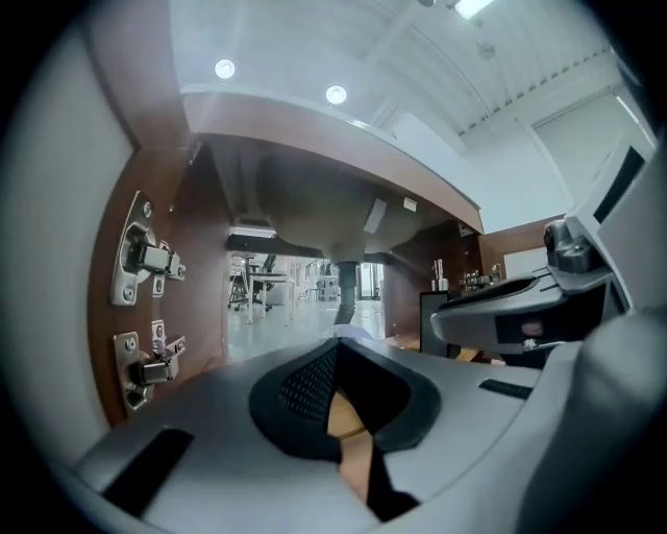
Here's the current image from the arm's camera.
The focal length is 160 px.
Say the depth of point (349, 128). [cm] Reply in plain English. Measured from the camera, point (349, 128) is 14.9 cm away.
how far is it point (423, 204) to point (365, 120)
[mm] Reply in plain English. Straight-line distance, point (423, 204) to point (365, 120): 4997 mm.
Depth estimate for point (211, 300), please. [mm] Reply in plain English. The distance between the lens and point (211, 300) is 260 mm.
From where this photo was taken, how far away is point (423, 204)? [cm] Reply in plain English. Point (423, 204) lies at roughly 20.1 cm from the camera.
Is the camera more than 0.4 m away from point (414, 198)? no
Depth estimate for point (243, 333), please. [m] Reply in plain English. In this image, the depth of point (243, 333) is roughly 0.886 m.
